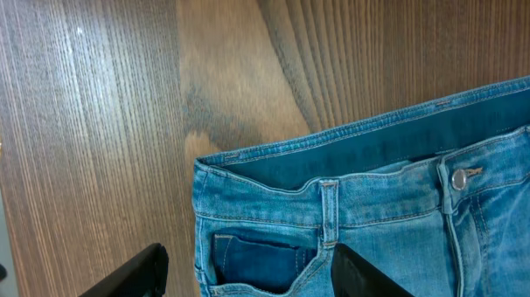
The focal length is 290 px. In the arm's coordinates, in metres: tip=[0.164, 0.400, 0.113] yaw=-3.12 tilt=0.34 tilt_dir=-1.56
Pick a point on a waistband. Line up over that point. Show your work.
Waistband: pixel (259, 182)
Going straight down, the gripper lands at: (248, 187)
Error right in the image ~ 0.007 m
Error up in the image ~ 0.004 m
Image right, in the arm's axes = (cos(yaw), sin(yaw)) = (cos(-3.12), sin(-3.12)) = (-1.000, -0.022)
Image up, in the arm's axes = (-sin(yaw), cos(yaw)) = (0.022, -1.000)
Move = error right * image right + error up * image up = 0.007 * (-1.000, -0.022) + 0.004 * (0.022, -1.000) = (-0.007, -0.004) m
Target = tip + move = (0.164, 0.400) + (-0.007, -0.004) = (0.157, 0.396) m
Length of the move = sqrt((-0.007)**2 + (-0.004)**2) = 0.008 m
Lined up already (within 0.02 m)? 0.008 < 0.02, so yes
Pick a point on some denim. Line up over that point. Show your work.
Denim: pixel (348, 184)
Going straight down, the gripper lands at: (248, 187)
Error right in the image ~ 0.072 m
Error up in the image ~ 0.002 m
Image right, in the arm's axes = (cos(yaw), sin(yaw)) = (cos(-3.12), sin(-3.12)) = (-1.000, -0.022)
Image up, in the arm's axes = (-sin(yaw), cos(yaw)) = (0.022, -1.000)
Move = error right * image right + error up * image up = 0.072 * (-1.000, -0.022) + 0.002 * (0.022, -1.000) = (-0.072, -0.004) m
Target = tip + move = (0.164, 0.400) + (-0.072, -0.004) = (0.092, 0.396) m
Length of the move = sqrt((-0.072)**2 + (-0.004)**2) = 0.072 m
Lined up already (within 0.02 m)? 0.072 >= 0.02, so no
